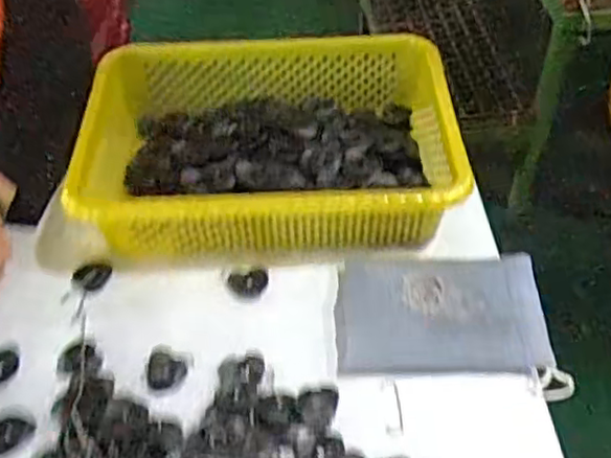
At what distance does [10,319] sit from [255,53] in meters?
0.364

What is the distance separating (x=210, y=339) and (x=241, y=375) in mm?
45

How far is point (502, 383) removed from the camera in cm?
58.2

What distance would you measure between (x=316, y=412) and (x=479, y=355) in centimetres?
14.7

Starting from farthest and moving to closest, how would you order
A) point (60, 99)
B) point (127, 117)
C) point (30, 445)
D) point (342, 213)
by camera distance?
1. point (60, 99)
2. point (127, 117)
3. point (342, 213)
4. point (30, 445)

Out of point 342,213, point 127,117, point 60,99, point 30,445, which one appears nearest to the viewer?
point 30,445

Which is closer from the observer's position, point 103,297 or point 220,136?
point 103,297

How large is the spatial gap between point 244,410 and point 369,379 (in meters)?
0.104

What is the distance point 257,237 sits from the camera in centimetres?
64.5

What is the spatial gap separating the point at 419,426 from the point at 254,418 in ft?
0.418

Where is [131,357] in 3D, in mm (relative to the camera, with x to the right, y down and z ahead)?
(-143, 106, 593)

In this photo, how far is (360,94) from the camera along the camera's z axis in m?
0.800

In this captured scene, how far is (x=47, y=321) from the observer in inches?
24.47

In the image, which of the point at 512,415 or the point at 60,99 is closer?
the point at 512,415

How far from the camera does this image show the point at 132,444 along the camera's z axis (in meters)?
0.541

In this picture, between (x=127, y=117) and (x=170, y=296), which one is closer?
(x=170, y=296)

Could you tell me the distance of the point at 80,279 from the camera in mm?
648

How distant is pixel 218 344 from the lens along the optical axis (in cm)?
60.8

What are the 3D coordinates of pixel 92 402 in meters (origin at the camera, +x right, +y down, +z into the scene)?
(-0.167, 0.136, 0.566)

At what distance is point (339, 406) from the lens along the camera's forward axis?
1.846ft

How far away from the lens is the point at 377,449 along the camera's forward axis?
0.541 meters

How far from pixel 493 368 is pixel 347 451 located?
144 millimetres

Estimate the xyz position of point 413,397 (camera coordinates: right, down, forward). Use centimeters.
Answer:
(8.7, 13.6, 57.5)
